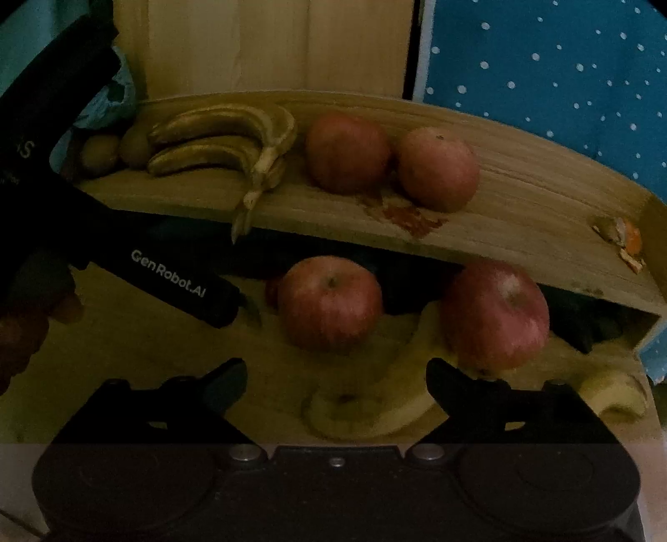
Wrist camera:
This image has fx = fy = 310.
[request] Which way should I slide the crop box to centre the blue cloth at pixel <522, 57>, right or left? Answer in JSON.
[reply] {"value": "right"}
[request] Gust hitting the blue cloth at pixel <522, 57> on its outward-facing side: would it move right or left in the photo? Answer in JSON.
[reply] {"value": "left"}
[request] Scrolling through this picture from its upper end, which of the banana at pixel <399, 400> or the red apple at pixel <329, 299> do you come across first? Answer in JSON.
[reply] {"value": "the red apple"}
